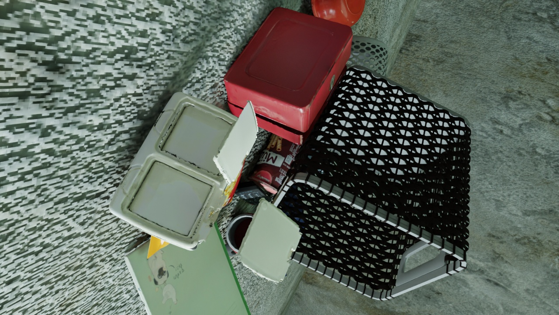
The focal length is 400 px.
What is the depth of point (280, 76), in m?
0.50
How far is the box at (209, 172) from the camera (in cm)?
37.2
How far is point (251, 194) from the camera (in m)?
0.79
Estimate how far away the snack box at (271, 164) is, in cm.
78.8
